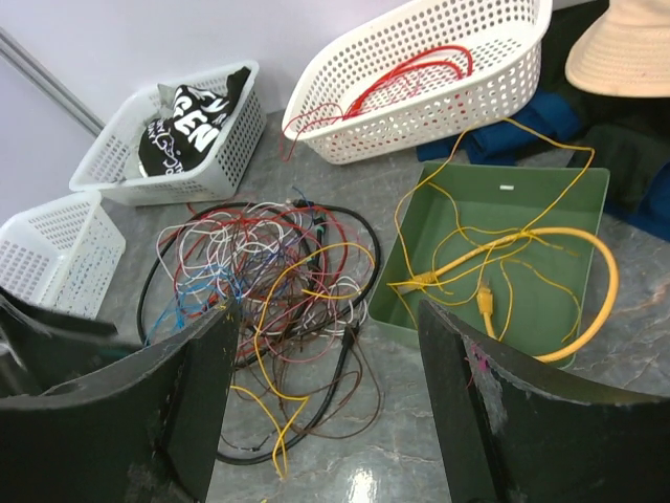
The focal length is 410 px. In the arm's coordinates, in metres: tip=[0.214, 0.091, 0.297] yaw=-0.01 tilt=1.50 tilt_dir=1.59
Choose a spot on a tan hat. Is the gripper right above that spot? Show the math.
Tan hat: pixel (620, 58)
Going straight down, the gripper lands at: (461, 447)
Gap right in the picture ≈ 0.223 m
Gap up in the picture ≈ 0.297 m
Picture right, in the arm's axes = (cos(yaw), sin(yaw)) = (cos(-0.01), sin(-0.01)) = (1.000, -0.010)
Picture up, in the arm's axes = (-sin(yaw), cos(yaw)) = (0.010, 1.000)
Move = gap right × picture right + gap up × picture up = 0.223 × (1.000, -0.010) + 0.297 × (0.010, 1.000) = (0.226, 0.295) m
Goal = tip + move = (0.214, 0.091) + (0.226, 0.295) = (0.440, 0.386) m
Distance to move = √(0.226² + 0.295²) = 0.372 m
Lined up (within 0.02 m)? 0.372 ≥ 0.02, so no
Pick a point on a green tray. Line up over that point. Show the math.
Green tray: pixel (496, 198)
Going straight down, the gripper lands at: (461, 447)
Gap right in the picture ≈ 0.090 m
Gap up in the picture ≈ 0.252 m
Picture right, in the arm's axes = (cos(yaw), sin(yaw)) = (cos(-0.01), sin(-0.01)) = (1.000, -0.010)
Picture up, in the arm's axes = (-sin(yaw), cos(yaw)) = (0.010, 1.000)
Move = gap right × picture right + gap up × picture up = 0.090 × (1.000, -0.010) + 0.252 × (0.010, 1.000) = (0.093, 0.251) m
Goal = tip + move = (0.214, 0.091) + (0.093, 0.251) = (0.307, 0.342) m
Distance to move = √(0.093² + 0.251²) = 0.268 m
Lined up before moving (within 0.02 m)? 0.268 ≥ 0.02, so no
